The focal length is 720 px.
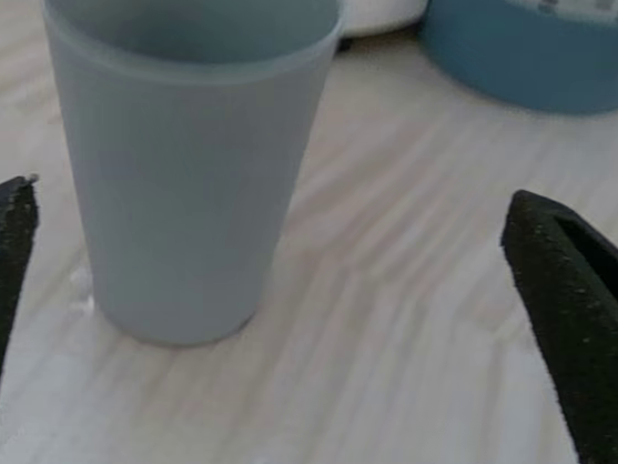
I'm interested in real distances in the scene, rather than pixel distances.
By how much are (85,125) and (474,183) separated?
0.644 ft

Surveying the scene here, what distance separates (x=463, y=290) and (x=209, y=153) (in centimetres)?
13.4

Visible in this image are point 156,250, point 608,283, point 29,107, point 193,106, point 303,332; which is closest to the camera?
point 608,283

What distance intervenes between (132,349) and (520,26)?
243 millimetres

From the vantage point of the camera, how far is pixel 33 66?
35.1 centimetres

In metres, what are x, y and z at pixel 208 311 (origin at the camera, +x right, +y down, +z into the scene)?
(-0.033, 0.025, 0.228)

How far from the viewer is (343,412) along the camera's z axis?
0.230 meters

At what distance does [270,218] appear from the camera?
0.215 m

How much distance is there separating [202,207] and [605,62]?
0.251 m

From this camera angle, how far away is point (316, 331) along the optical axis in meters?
0.253

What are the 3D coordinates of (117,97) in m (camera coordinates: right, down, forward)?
(-0.046, -0.032, 0.168)

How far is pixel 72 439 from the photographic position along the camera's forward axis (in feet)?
0.677

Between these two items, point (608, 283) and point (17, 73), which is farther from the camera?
point (17, 73)

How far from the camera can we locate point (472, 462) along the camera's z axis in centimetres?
22.4

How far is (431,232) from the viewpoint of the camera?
11.88 inches

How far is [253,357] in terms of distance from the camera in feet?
0.787

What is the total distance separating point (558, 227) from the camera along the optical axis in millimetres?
124

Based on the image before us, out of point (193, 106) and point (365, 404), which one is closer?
point (193, 106)

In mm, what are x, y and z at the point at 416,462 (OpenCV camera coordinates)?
(31, 68, 221)

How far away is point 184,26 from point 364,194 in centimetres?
12.1

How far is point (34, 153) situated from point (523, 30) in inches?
9.25

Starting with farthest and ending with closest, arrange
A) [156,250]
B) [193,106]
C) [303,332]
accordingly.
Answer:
1. [303,332]
2. [156,250]
3. [193,106]
